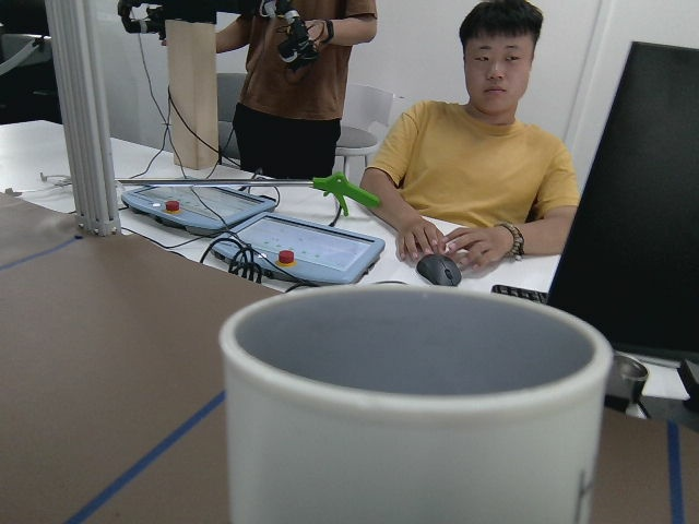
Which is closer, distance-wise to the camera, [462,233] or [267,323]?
[267,323]

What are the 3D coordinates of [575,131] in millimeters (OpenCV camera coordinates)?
(974, -560, 2193)

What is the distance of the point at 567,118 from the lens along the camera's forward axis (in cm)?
219.1

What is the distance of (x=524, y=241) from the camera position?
1101 mm

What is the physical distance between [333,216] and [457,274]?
1.283 feet

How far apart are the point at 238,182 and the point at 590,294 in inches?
34.40

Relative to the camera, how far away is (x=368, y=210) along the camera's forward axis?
1.292 m

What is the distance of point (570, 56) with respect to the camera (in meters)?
2.104

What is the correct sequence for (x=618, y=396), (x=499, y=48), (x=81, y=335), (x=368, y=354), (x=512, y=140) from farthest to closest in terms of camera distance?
(x=512, y=140) > (x=499, y=48) > (x=618, y=396) > (x=81, y=335) > (x=368, y=354)

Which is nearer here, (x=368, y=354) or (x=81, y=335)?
(x=368, y=354)

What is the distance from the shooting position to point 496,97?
128.4cm

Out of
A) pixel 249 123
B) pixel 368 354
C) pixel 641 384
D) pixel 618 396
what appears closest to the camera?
pixel 368 354

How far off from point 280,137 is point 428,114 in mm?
581

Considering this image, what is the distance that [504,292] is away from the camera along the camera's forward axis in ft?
3.037

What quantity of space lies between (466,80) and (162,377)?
1.133 metres

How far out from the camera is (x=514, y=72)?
125.5 centimetres

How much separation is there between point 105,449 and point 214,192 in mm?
876

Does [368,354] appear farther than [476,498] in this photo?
Yes

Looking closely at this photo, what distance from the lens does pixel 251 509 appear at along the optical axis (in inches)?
4.07

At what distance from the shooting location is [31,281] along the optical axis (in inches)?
25.56

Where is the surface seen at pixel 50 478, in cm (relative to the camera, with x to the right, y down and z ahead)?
(-23.3, 17.0, 39.1)

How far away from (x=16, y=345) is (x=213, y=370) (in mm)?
210

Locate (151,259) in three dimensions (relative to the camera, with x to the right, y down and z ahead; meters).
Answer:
(-0.290, -0.002, 0.733)
